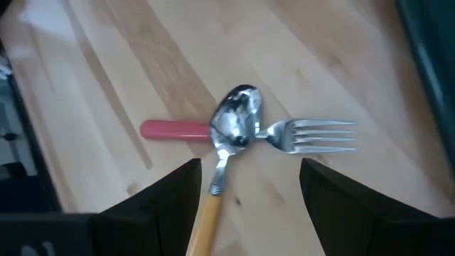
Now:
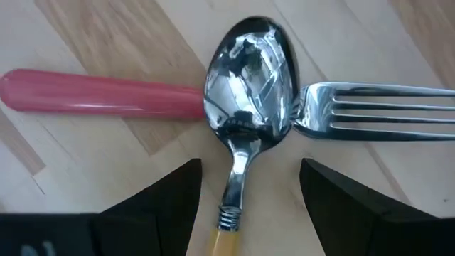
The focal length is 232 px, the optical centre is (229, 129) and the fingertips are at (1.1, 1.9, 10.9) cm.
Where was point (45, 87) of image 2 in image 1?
[156, 128]
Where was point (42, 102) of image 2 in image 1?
[155, 135]
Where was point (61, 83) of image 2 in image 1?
[162, 125]
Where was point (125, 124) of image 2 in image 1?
[187, 144]
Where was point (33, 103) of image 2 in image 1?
[152, 135]
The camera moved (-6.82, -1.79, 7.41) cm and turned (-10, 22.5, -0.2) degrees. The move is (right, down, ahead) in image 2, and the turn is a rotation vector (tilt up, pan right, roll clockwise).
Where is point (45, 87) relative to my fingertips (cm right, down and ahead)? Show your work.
Same point in image 1: (156, 128)
Lens distortion: small
With the camera's turn undone = (156, 128) rotated by (10, -22.5, 0.2) degrees = (32, 81)
Shift in x = 32 − 45 = -13 px
Pixels from centre = 32 − 229 = -197 px
Depth = (focal length × move right − pixels from centre × move ahead) / shift = (232 × (-6.82) − (-197) × 7.41) / (-13) = (-1582.24 − (-1459.77)) / (-13) = -122.47 / (-13) = 9.4 cm
Right of the camera = (x − centre x) × depth / focal length = (45 − 229) × 9.4 / 232 = -7.5 cm
Down from the camera = (y − centre y) × depth / focal length = (87 − 129) × 9.4 / 232 = -1.7 cm
From the fingertips = (right, down, depth) − fingertips = (-7.5, -1.7, 9.4) − (1.1, 1.9, 10.9) = (-8.6, -3.6, -1.5) cm
Would the fingertips close on that exact spot? no
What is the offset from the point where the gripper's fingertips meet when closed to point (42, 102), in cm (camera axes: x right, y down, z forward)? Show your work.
Same point in image 1: (155, 135)
Lens distortion: small, but the point shifts too little to triangulate reliably
Depth ≈ 9.6 cm
Right of the camera ≈ -7.9 cm
Down from the camera ≈ -1.1 cm
From the fingertips = (right, down, depth) − fingertips = (-7.9, -1.1, 9.6) − (1.1, 1.9, 10.9) = (-9.0, -3.0, -1.3) cm
Would the fingertips close on that exact spot? no
